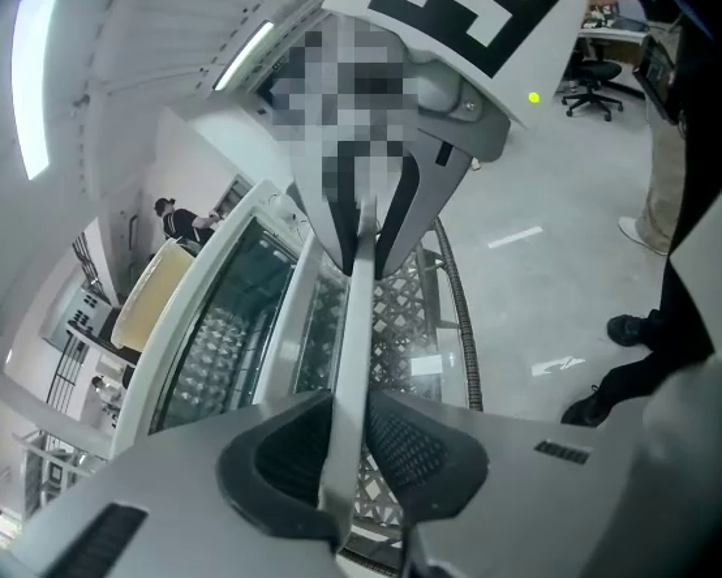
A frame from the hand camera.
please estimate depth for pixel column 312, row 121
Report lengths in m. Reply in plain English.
0.08 metres or so.

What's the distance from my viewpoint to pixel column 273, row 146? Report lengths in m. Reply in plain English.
I'd estimate 2.96 metres.

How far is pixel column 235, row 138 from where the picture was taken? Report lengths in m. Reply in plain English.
Estimated at 2.28 metres.

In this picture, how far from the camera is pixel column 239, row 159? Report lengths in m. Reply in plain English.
2.27 metres or so.

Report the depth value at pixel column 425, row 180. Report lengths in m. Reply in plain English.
Maybe 0.09 metres.

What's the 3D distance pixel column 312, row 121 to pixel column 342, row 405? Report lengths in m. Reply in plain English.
Roughly 0.14 metres in a straight line.

